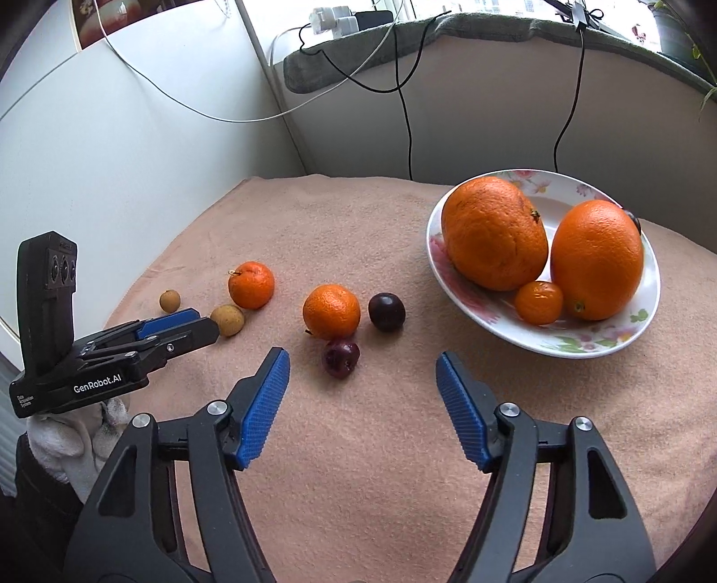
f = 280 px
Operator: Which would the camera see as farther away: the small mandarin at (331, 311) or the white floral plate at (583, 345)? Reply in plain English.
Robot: In this photo, of the small mandarin at (331, 311) and the white floral plate at (583, 345), the more distant one is the small mandarin.
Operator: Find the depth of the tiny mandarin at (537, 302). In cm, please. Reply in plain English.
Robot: Seen from the camera, the tiny mandarin at (537, 302) lies at a depth of 12.4cm.
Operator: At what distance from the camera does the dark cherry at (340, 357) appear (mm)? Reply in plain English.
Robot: The z-distance from the camera to the dark cherry at (340, 357) is 155mm.
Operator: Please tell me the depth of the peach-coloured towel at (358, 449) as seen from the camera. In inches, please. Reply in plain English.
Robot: The peach-coloured towel at (358, 449) has a depth from the camera of 5.1in.
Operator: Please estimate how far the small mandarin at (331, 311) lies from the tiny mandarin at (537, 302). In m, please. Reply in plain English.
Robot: The tiny mandarin at (537, 302) lies at a distance from the small mandarin at (331, 311) of about 0.117m.
